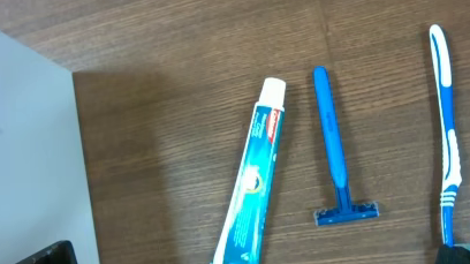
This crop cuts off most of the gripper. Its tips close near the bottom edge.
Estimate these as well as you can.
The arm brings its fingertips to the toothbrush by translating the gripper 124 millimetres to the right, 6 millimetres up and 189 millimetres forward.
Relative to my fingers, the blue-and-white toothpaste tube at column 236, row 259 is on my left.
In the pointing direction, the distance still to close between the jaws and the blue plastic razor at column 349, row 212 is 129 millimetres.
